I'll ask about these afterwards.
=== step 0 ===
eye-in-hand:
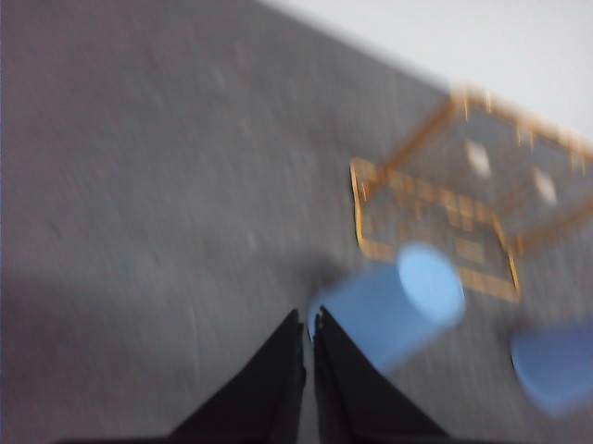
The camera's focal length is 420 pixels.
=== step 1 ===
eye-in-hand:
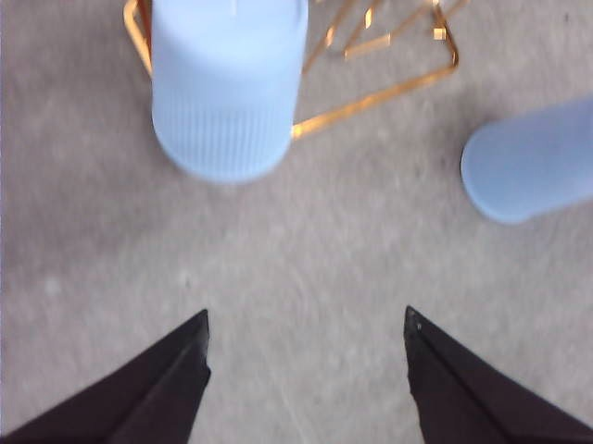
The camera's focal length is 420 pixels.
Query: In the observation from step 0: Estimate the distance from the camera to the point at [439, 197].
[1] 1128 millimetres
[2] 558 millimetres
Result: 2
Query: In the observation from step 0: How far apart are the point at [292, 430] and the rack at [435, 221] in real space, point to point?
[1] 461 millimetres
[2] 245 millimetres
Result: 1
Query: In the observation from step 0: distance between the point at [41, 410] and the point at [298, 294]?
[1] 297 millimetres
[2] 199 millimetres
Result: 2
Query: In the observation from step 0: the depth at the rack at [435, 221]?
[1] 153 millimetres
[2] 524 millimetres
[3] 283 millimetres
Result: 2
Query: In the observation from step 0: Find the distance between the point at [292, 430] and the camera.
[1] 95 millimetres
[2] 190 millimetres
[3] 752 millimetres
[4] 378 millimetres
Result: 1
